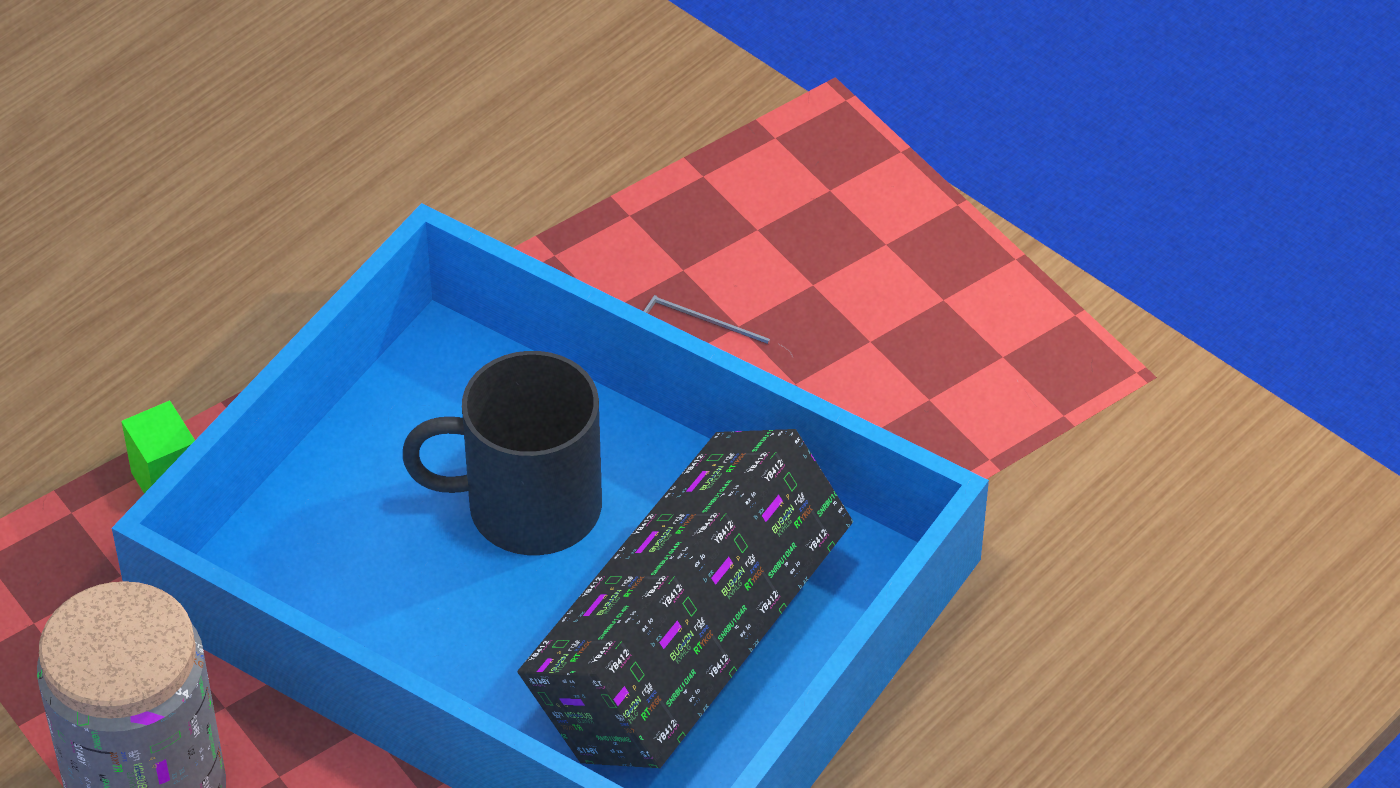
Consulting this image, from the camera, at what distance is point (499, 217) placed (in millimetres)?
2262

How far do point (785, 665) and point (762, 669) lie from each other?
0.044 feet

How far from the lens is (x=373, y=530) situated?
2.095 metres

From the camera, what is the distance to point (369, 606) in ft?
6.757

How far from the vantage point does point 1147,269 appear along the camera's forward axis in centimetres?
338.8

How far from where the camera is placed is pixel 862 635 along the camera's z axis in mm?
1957

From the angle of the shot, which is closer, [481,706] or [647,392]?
[481,706]

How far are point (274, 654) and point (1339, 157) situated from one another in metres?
1.765

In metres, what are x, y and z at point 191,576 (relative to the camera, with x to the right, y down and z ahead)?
(-0.286, 0.103, 1.989)

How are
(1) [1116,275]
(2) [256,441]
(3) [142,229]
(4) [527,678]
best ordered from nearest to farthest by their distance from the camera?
(4) [527,678] < (2) [256,441] < (3) [142,229] < (1) [1116,275]

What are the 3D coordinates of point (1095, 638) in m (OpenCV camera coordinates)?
(0.229, 0.142, 2.049)

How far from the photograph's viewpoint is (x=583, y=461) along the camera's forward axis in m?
2.039

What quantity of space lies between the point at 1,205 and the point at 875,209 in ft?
1.837

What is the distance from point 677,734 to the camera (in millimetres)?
1951

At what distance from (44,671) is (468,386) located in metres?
0.319

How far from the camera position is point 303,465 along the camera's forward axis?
212.7cm

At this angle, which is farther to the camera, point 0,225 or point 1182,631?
point 0,225

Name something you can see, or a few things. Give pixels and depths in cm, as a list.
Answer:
- hex key (704, 318): 220.4 cm
- box (686, 598): 195.9 cm
